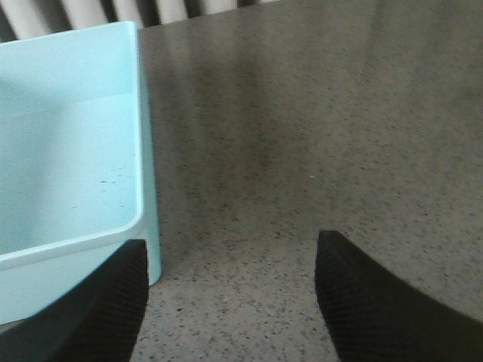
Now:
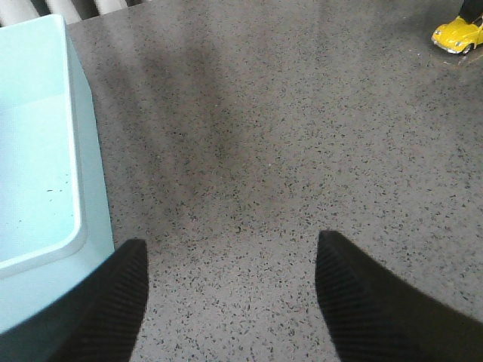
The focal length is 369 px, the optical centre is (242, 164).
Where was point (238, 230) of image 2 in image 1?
[277, 235]
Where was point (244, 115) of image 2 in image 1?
[291, 127]
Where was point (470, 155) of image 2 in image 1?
out of view
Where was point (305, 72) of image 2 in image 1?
[353, 91]
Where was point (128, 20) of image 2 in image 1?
[187, 31]
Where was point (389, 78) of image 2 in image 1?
[439, 104]
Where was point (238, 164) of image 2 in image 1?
[282, 173]
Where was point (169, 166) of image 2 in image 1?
[215, 169]
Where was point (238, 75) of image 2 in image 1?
[287, 89]
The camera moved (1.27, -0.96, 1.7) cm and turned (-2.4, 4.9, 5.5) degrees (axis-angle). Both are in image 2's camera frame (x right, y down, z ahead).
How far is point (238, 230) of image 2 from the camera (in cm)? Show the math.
Same point in image 1: (277, 235)
Lens distortion: small
Without the rotation = (277, 235) rotated by (2.4, -4.9, -5.5) degrees = (251, 217)
Shift in x = 251 - 238 = 13 px
Pixels from centre = 251 - 242 = 9 px
Depth = (focal length × move right - pixels from centre × move ahead) / shift = (369 × 1.27 - 9 × 1.7) / 13 = (468.63 - 15.3) / 13 = 453.33 / 13 = 34.9 cm
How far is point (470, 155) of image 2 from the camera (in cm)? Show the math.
Same point in image 1: out of view, so can't triangulate
Estimated depth ≈ 36.6 cm
